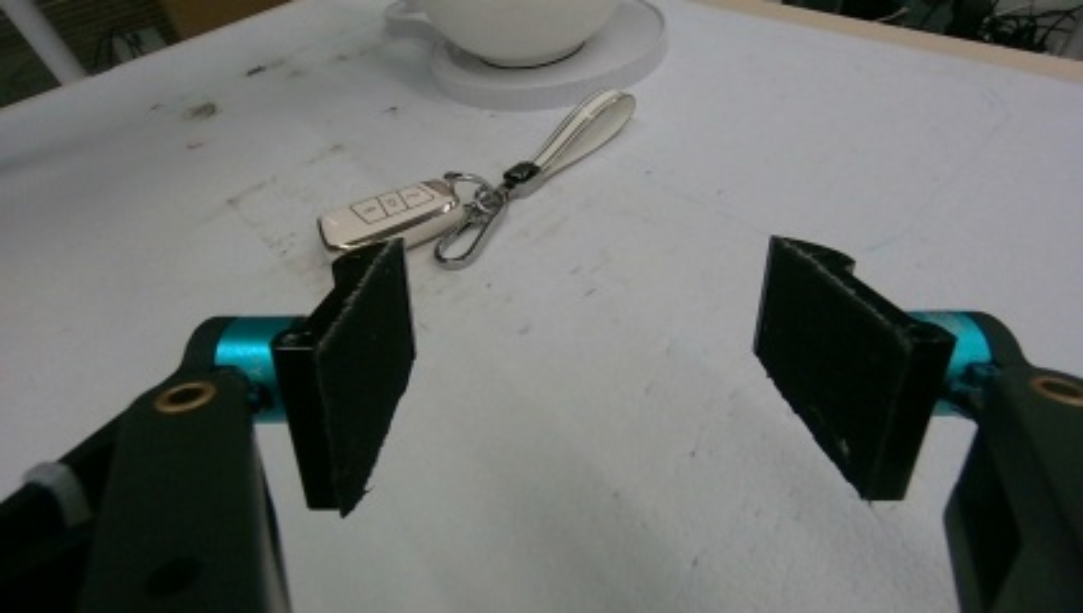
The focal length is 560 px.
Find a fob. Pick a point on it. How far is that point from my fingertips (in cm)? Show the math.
Where the fingertips would meet: pixel (585, 338), depth ≈ 11.2 cm
Fob: pixel (415, 210), depth ≈ 25.9 cm
Ahead = object depth - fingertip depth = 25.9 - 11.2 = 14.7 cm
Right of the fingertips ≈ -6.8 cm
Down from the fingertips ≈ -5.1 cm
Total distance = √(ahead² + right² + down²) = √(14.7² + (-6.8)² + (-5.1)²) = 17.0 cm
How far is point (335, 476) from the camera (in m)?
0.08
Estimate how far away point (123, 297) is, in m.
0.27
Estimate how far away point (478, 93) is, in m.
0.35
